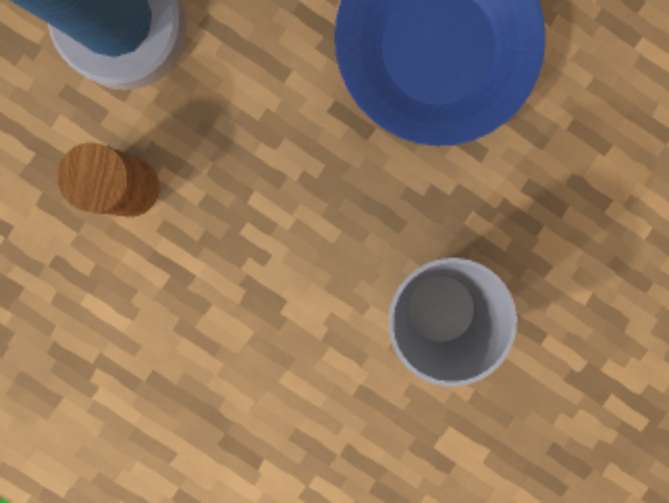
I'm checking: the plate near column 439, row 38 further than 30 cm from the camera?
Yes
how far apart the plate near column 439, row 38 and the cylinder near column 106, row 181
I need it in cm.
Approximately 24.7 cm
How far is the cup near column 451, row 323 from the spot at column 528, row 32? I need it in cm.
Approximately 21.2 cm
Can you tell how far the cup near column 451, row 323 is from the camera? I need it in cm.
Approximately 46.2 cm
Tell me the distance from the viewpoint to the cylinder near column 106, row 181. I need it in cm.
Approximately 43.0 cm
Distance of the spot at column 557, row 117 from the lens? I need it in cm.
Approximately 45.8 cm
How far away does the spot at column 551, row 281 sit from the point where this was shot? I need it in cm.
Approximately 45.9 cm
